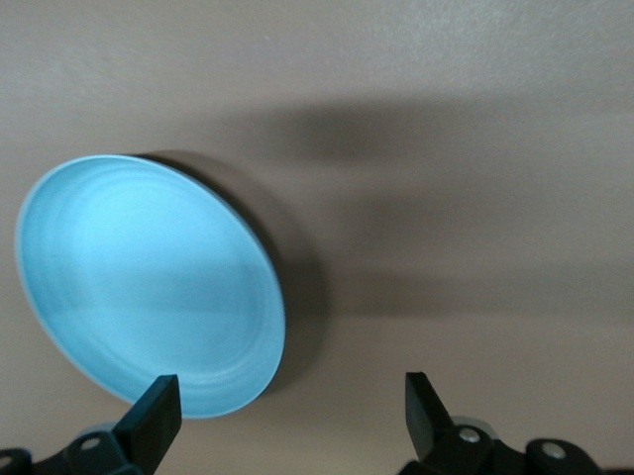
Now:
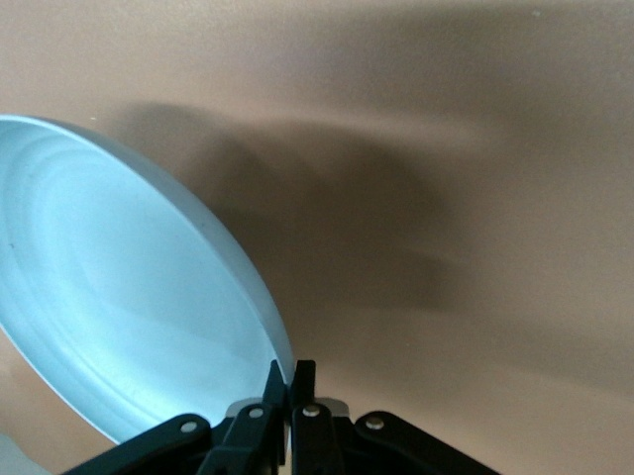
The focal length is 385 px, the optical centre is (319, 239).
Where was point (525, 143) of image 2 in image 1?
[294, 118]
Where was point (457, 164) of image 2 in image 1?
[259, 143]
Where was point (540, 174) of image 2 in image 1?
[310, 137]
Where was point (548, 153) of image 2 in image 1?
[309, 121]
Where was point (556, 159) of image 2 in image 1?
[315, 124]
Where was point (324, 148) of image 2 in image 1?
[170, 155]
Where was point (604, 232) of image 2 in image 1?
[361, 166]
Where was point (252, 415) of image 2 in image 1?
on the gripper
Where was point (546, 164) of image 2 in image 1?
[311, 129]
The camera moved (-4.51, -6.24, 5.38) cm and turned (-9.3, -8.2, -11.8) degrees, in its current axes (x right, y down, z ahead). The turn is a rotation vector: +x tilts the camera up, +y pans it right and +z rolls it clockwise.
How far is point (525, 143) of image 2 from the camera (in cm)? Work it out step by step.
Same point in image 1: (294, 118)
Lens distortion: small
With the camera's turn undone = (294, 118) rotated by (9.3, 8.2, 11.8) degrees = (383, 47)
Parallax in x = 383 - 525 = -142 px
Pixels from centre = 383 - 319 = 64 px
Depth = (focal length · move right - pixels from centre · move ahead) / parallax = (385 · (-4.51) - 64 · 5.38) / (-142) = (-1736.35 - 344.32) / (-142) = -2080.67 / (-142) = 14.7 cm
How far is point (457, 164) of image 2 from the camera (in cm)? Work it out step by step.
Same point in image 1: (259, 143)
Lens distortion: small
With the camera's turn undone = (259, 143) rotated by (9.3, 8.2, 11.8) degrees = (341, 69)
Parallax in x = 341 - 457 = -116 px
Pixels from centre = 341 - 319 = 22 px
Depth = (focal length · move right - pixels from centre · move ahead) / parallax = (385 · (-4.51) - 22 · 5.38) / (-116) = (-1736.35 - 118.36) / (-116) = -1854.71 / (-116) = 16.0 cm
